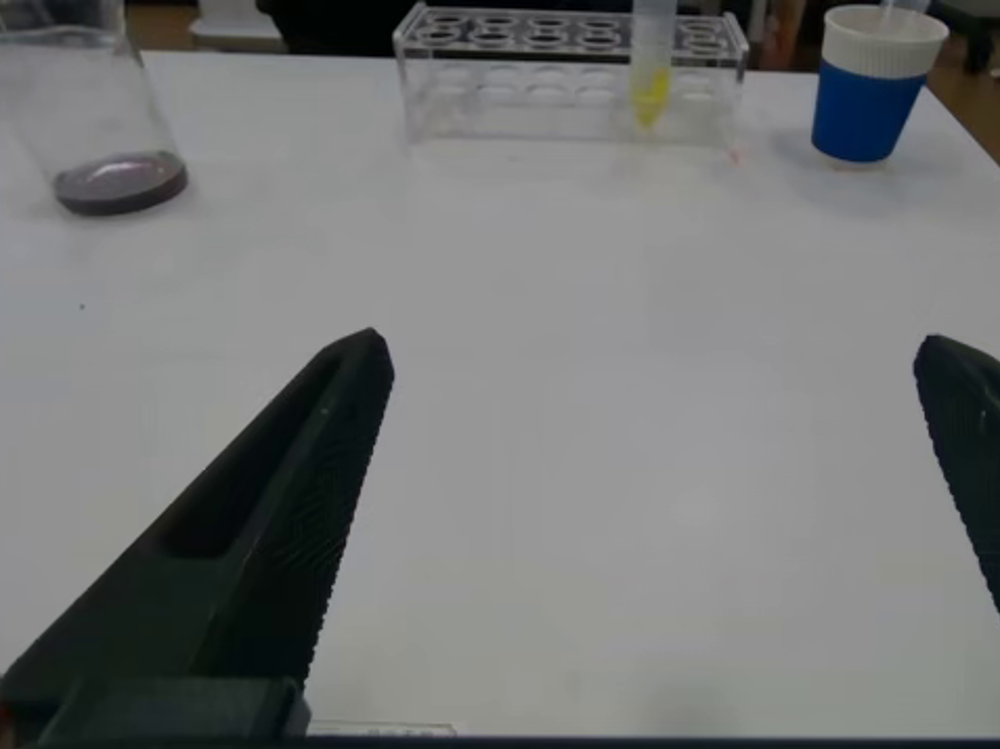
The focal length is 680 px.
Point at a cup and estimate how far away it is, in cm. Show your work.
Pixel: (881, 40)
Edges: (820, 80), (920, 91)
Span in pixels = √((920 - 820)² + (91 - 80)²) = 101 px
Real span ≈ 6.5 cm
Depth = focal length × real span / span in pixels = 680 × 6.5 / 101 = 43.8 cm
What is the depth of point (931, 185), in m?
0.47
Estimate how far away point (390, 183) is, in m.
0.46
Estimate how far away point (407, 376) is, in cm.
32.1
